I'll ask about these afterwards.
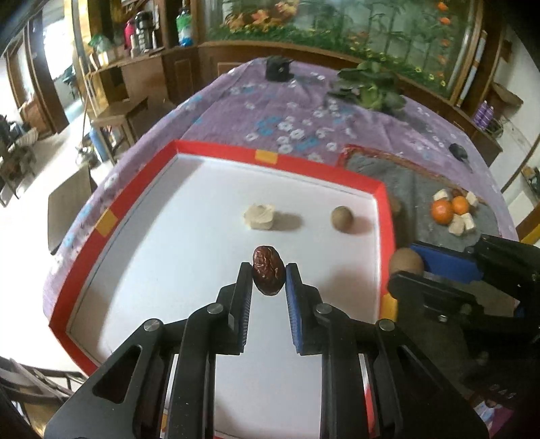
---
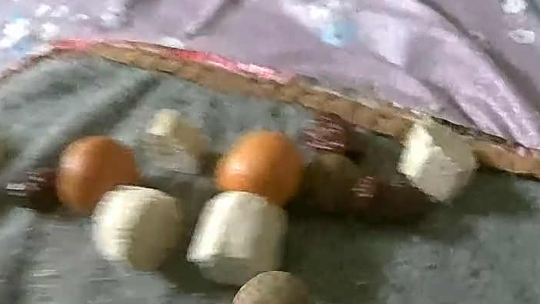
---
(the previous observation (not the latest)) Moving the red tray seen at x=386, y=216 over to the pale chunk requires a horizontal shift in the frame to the left.
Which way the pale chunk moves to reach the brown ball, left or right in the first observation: right.
